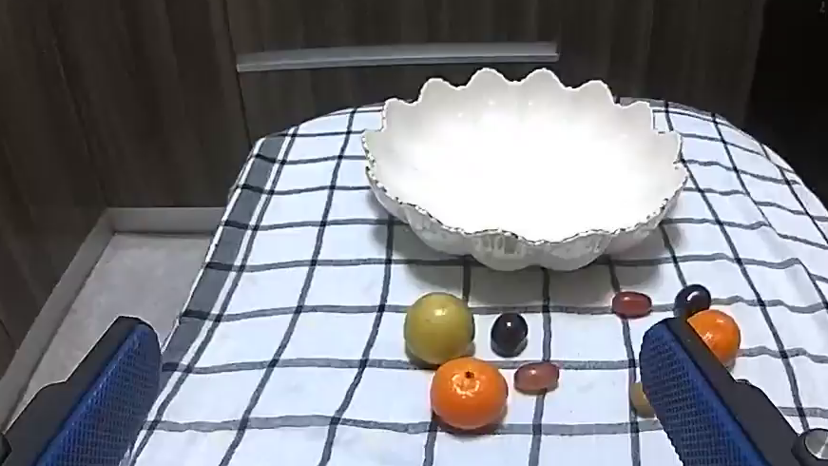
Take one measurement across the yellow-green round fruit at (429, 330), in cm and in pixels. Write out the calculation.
Actual size ≈ 4.6 cm
Opposite edges: (403, 330), (474, 330)
Size in the image = 474 - 403 = 71 px
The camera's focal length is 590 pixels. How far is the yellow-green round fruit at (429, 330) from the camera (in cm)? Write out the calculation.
Depth = focal length × actual size / size in the image = 590 × 4.6 / 71 = 38.2 cm
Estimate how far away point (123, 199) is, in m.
1.210
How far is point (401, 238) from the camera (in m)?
0.492
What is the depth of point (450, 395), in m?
0.317
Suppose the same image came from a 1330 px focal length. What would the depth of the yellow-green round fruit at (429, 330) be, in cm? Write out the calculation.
Depth = focal length × actual size / size in the image = 1330 × 4.6 / 71 = 86.2 cm
